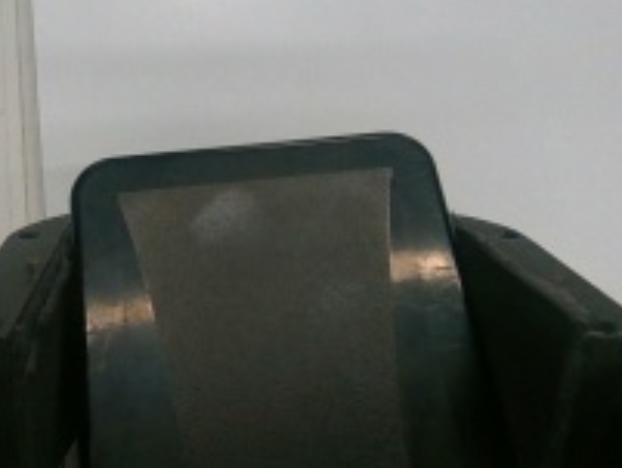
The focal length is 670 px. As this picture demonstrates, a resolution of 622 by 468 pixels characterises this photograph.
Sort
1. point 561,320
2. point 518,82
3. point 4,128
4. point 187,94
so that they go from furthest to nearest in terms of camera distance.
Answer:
point 518,82, point 187,94, point 4,128, point 561,320

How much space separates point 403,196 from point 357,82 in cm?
8.0

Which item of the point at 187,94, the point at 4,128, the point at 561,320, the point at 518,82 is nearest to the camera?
the point at 561,320

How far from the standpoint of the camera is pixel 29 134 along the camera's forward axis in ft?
0.42

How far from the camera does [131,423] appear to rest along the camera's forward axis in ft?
0.23

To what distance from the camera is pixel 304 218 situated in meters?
0.08

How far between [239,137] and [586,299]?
0.09 m

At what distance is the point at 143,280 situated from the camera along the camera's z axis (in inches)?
3.00

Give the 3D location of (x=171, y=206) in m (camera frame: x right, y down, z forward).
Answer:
(-0.017, -0.003, 0.080)

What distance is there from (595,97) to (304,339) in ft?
0.42

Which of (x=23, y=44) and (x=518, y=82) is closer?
(x=23, y=44)

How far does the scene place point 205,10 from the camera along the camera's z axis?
0.16 m

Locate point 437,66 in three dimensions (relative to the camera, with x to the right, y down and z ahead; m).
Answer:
(0.029, -0.040, 0.169)

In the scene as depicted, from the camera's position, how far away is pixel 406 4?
6.96 inches

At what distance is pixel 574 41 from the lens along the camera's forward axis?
0.599 feet

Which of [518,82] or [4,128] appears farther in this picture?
[518,82]

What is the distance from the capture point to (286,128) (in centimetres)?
15.0

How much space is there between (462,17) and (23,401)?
5.91 inches

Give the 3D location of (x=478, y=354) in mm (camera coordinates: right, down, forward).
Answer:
(19, 14, 83)

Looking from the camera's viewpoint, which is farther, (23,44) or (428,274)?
(23,44)

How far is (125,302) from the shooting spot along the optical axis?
0.07m

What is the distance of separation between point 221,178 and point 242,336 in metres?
0.02

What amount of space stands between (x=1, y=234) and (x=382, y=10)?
109 mm
